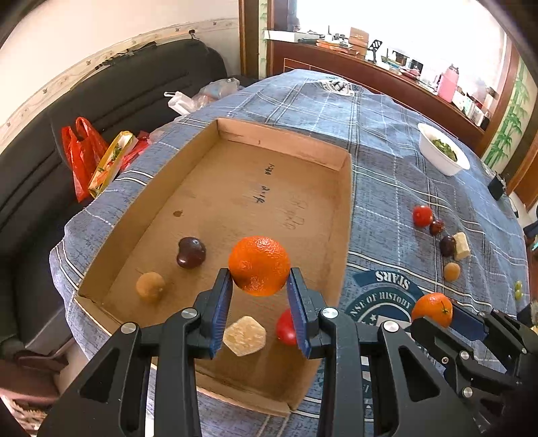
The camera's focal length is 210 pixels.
distance from the orange at (259, 266) to the pale cut chunk at (244, 335) is roughly 0.068 m
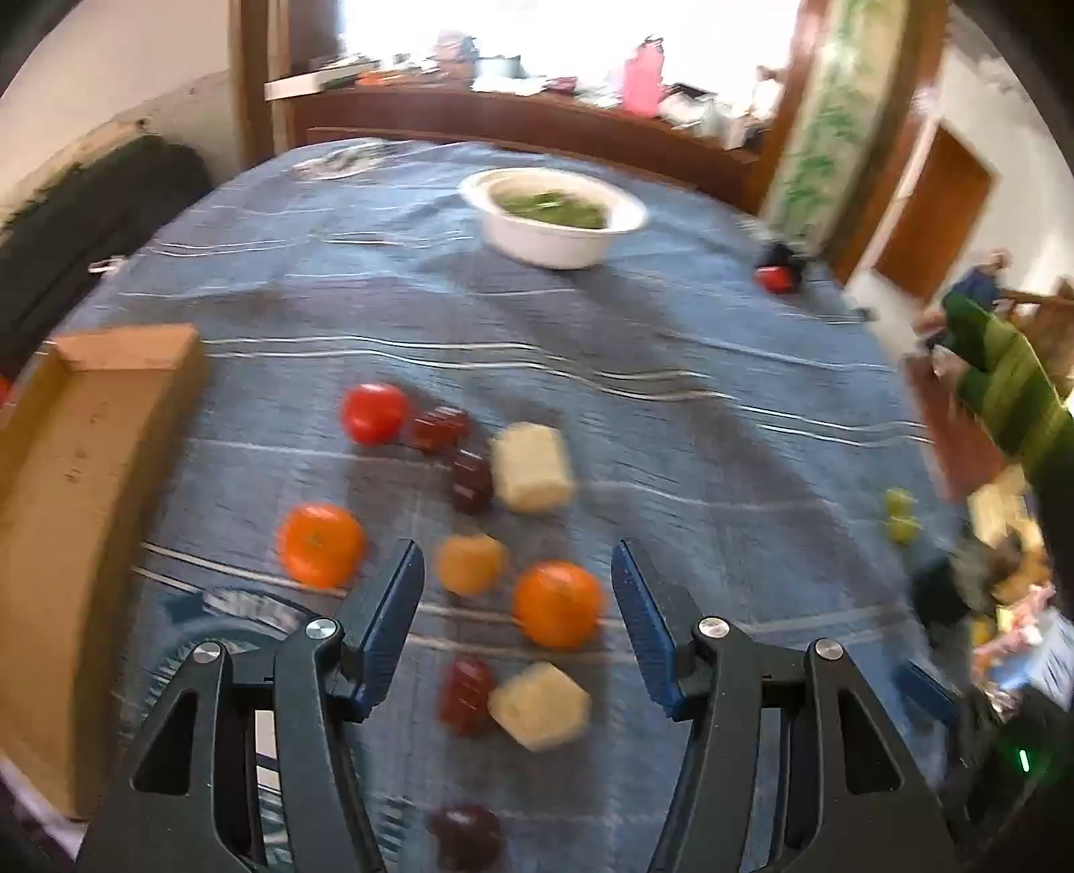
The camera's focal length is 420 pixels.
distance from the small yellow-orange fruit at (469, 563) to the red tomato at (373, 411) is roughly 0.091 m
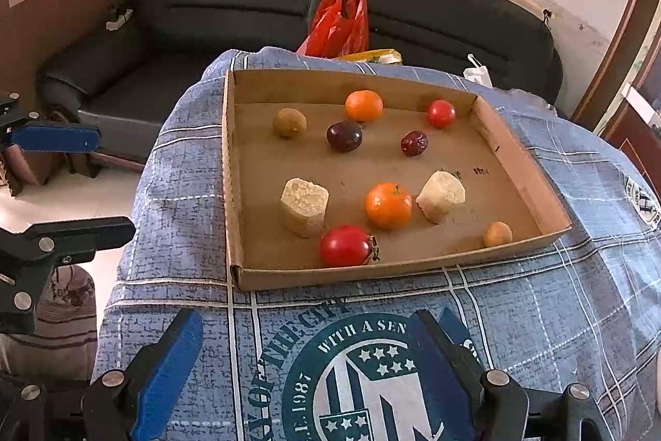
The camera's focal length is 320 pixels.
distance from the red plastic bag at (339, 22) to the dark plum at (344, 137) is roughly 0.883 m
